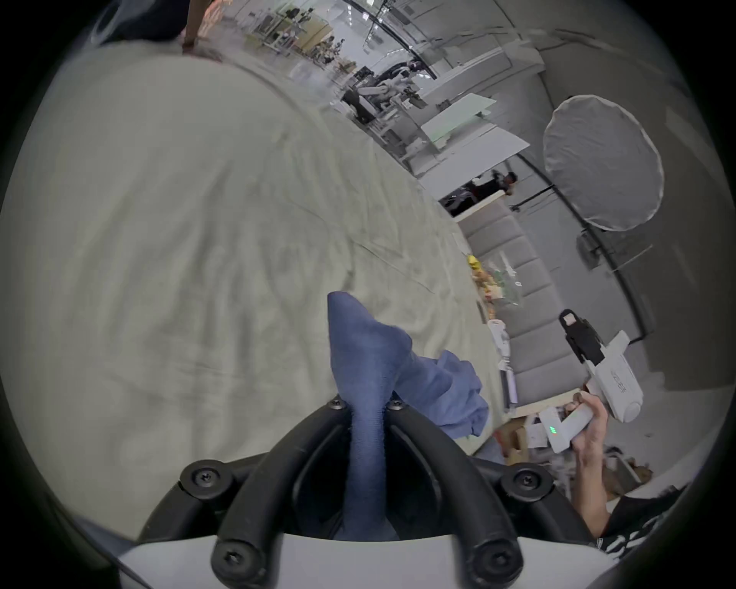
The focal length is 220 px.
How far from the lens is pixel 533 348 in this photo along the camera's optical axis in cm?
75.8

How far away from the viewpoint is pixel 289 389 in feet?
0.549

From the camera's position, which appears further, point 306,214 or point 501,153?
point 501,153

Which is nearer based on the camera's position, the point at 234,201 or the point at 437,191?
the point at 234,201

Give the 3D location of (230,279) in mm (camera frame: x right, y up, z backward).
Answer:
(-118, 14, -164)

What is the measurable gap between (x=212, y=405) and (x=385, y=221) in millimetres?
434

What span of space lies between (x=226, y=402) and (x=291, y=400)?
2.17 inches

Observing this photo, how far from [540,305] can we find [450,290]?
590 mm

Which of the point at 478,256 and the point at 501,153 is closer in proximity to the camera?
the point at 478,256

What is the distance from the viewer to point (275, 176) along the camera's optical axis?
25.1cm

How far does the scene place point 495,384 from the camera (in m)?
0.593

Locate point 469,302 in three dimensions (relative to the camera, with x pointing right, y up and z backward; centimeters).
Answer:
(34.2, -2.5, -68.8)

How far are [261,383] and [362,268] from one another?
0.208 metres

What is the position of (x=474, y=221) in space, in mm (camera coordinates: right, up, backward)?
(645, 450, -1175)

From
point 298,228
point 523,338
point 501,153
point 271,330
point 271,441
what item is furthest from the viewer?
point 501,153

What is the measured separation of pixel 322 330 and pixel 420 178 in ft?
12.253

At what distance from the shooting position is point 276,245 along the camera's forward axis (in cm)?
21.5

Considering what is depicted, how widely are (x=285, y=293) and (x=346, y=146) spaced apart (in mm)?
501

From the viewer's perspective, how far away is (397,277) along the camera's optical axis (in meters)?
0.384

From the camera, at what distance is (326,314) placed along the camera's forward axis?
0.752ft

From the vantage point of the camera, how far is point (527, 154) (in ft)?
18.557

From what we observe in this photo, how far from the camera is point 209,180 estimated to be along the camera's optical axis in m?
0.173

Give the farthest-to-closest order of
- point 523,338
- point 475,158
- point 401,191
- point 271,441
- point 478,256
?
1. point 475,158
2. point 478,256
3. point 523,338
4. point 401,191
5. point 271,441
